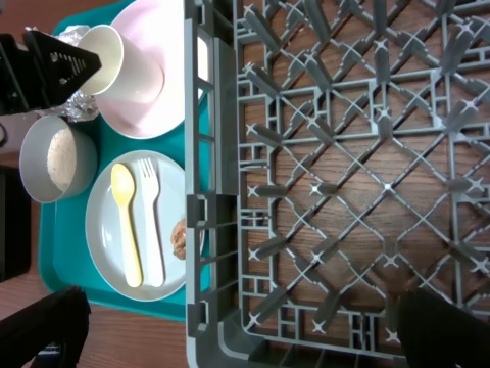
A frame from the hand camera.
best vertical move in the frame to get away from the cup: down
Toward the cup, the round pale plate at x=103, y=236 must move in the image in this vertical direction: up.
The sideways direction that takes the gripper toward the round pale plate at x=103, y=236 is left.
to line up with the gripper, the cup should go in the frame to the right.
